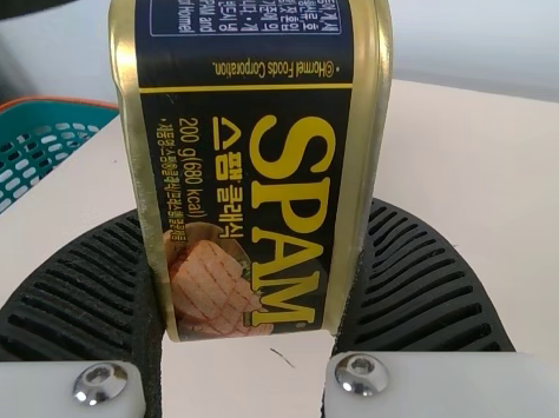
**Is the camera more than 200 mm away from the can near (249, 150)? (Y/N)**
N

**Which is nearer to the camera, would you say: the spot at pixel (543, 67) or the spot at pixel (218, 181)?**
spot at pixel (218, 181)

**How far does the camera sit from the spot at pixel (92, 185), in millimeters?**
499

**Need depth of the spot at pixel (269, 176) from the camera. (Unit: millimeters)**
86

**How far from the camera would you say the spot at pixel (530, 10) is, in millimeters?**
404

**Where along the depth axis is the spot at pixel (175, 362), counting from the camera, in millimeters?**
330

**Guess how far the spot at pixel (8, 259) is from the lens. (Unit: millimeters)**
450

